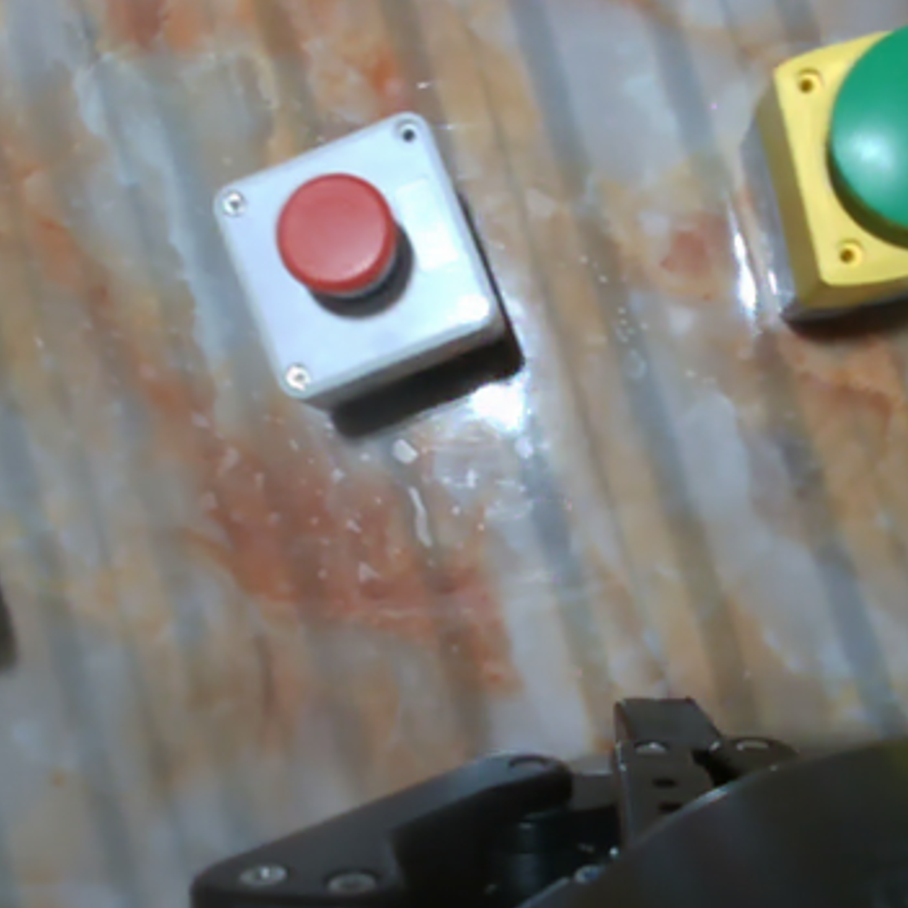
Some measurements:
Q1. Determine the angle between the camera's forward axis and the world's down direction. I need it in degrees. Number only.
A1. 7

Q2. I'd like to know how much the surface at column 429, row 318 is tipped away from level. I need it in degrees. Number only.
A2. 3

